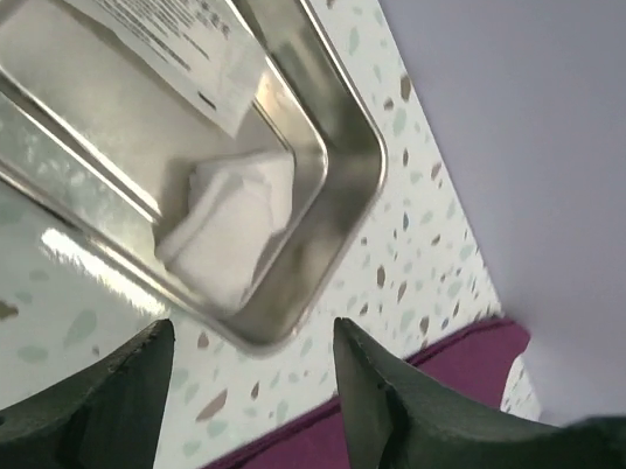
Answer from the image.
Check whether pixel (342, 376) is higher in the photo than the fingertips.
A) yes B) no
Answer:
B)
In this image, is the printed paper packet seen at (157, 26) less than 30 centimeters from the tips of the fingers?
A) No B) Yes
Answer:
B)
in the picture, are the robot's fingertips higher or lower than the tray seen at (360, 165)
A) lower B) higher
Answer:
A)
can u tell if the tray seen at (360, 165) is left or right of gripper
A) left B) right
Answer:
B)
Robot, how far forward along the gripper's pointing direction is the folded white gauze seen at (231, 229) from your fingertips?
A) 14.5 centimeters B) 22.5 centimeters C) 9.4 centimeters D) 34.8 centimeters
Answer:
C)
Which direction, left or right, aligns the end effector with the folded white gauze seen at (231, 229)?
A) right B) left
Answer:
B)
